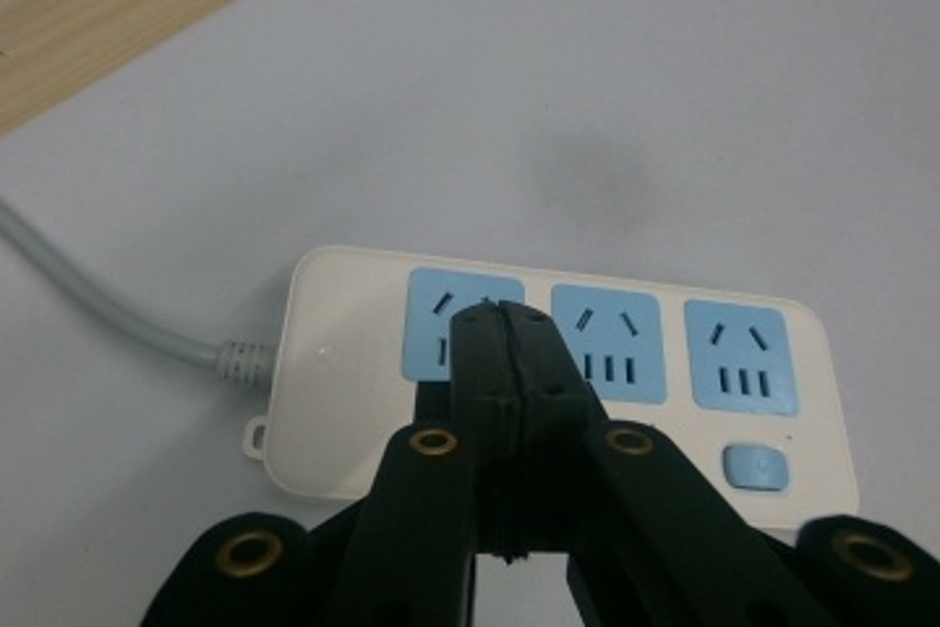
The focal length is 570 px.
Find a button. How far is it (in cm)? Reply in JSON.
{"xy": [755, 468], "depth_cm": 15.8}
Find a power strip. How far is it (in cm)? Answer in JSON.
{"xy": [703, 361], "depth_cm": 16.8}
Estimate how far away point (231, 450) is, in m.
0.169
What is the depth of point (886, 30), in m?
0.280
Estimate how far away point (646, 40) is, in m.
0.254
